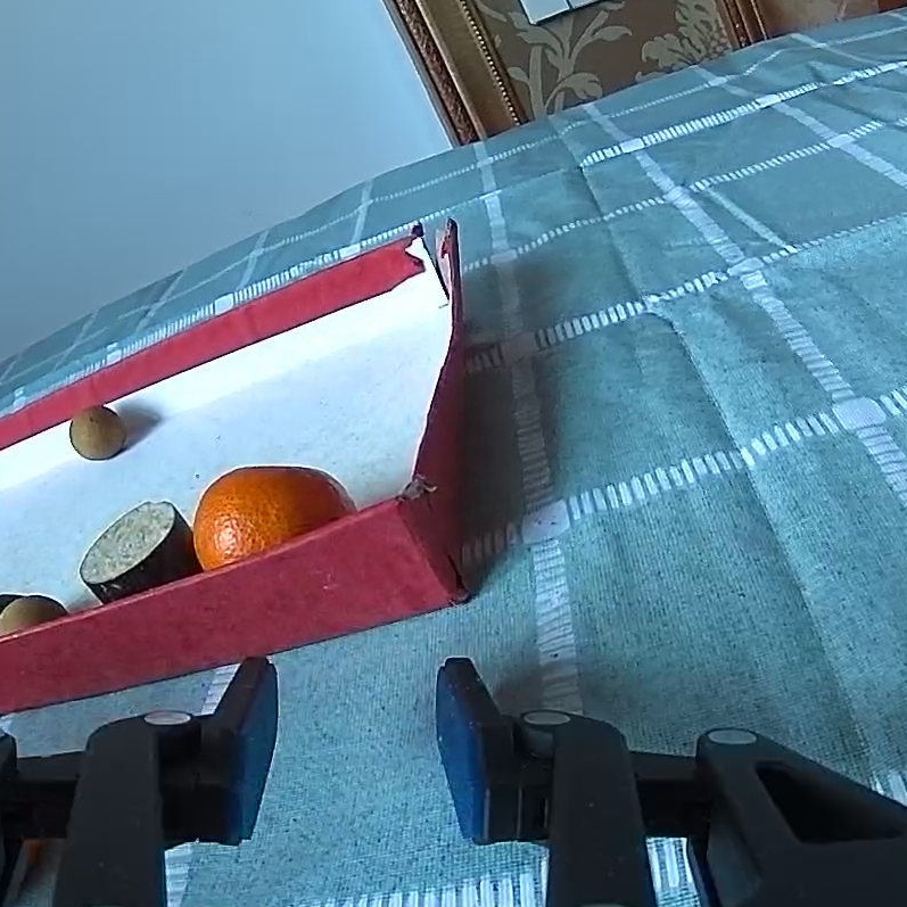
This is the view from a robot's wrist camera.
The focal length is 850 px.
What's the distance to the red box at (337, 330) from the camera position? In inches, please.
about 14.3 in

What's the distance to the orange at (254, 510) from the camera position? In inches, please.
about 8.2 in

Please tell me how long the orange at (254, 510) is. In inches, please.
about 1.5 in

